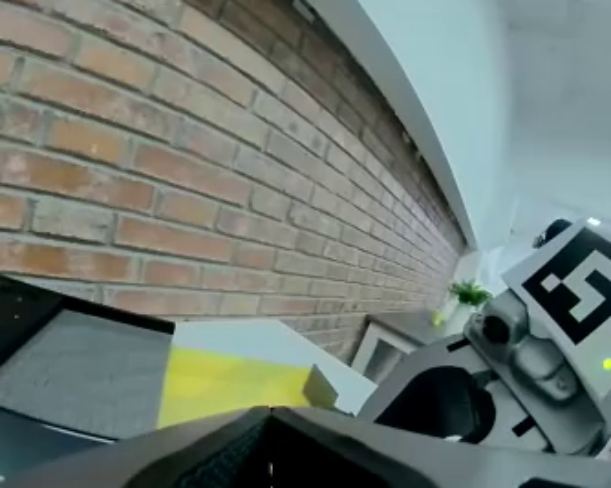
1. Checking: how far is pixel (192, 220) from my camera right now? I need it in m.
Estimated at 0.46 metres.
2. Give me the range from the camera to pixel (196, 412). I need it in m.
Somewhere near 0.26 metres.
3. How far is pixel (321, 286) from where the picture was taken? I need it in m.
It's roughly 0.83 metres from the lens.
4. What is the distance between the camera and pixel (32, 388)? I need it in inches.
5 inches or so.
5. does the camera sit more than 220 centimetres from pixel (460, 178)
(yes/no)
No
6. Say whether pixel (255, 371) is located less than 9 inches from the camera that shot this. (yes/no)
No
